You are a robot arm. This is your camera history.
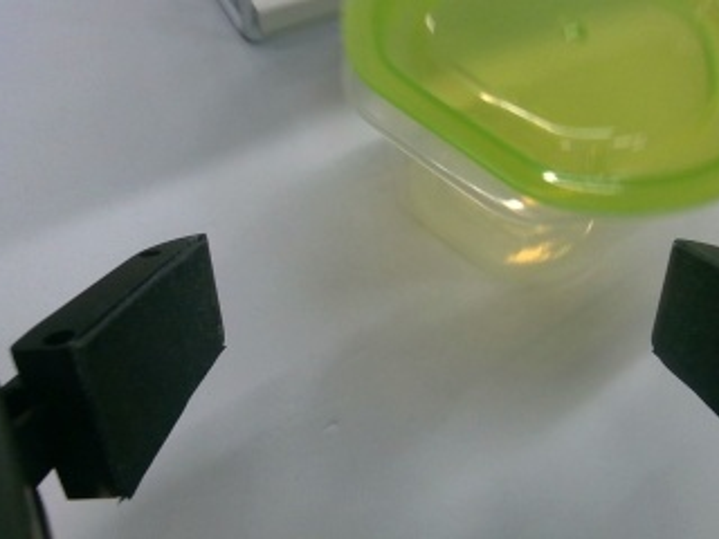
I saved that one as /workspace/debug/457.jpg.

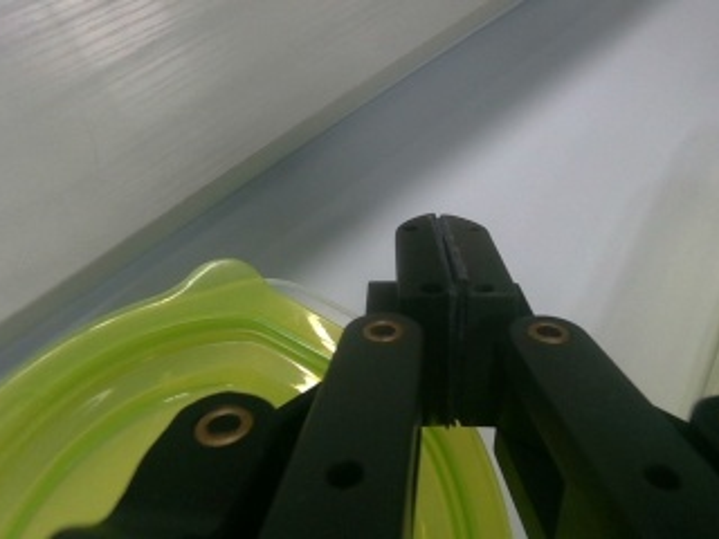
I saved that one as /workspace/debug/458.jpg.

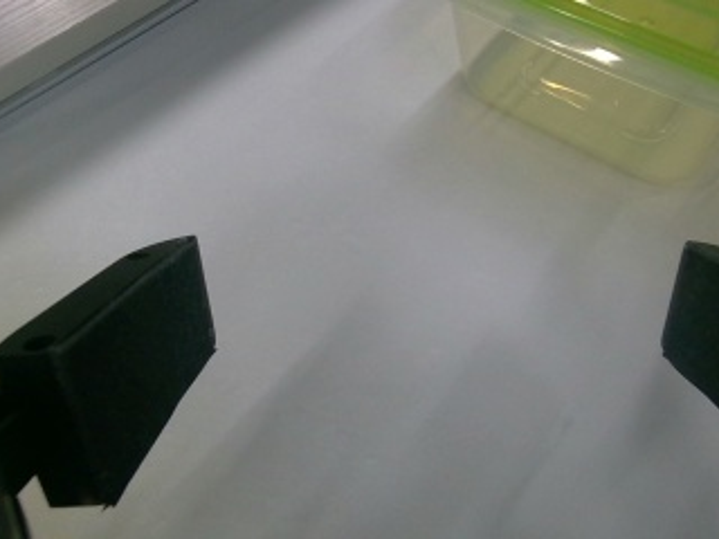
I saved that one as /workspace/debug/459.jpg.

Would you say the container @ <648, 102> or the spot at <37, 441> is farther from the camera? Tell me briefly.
That would be the container @ <648, 102>.
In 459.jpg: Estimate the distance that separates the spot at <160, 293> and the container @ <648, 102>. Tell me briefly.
That's roughly 16.1 cm.
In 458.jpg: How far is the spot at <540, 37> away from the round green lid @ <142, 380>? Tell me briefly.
They're about 21.3 cm apart.
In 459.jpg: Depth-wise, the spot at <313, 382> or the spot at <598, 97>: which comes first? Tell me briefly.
The nearer one is the spot at <313, 382>.
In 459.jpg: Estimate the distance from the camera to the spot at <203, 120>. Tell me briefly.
The depth is 17.4 cm.
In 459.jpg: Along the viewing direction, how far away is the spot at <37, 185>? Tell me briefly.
I'd estimate 16.8 cm.
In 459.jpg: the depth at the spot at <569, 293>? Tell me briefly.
12.9 cm from the camera.
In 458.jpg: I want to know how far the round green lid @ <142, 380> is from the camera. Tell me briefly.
I'd estimate 14.6 cm.
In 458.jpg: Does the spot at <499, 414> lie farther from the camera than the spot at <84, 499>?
no
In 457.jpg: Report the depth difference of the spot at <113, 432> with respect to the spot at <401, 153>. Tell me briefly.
Estimated -9.7 cm.
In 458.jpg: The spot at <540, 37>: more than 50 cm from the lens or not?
no
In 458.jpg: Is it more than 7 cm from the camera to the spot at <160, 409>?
yes
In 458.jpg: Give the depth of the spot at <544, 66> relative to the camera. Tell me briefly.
Its depth is about 20.9 cm.
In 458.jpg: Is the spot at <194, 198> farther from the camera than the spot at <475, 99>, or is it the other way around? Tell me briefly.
The spot at <475, 99> is the farther one.
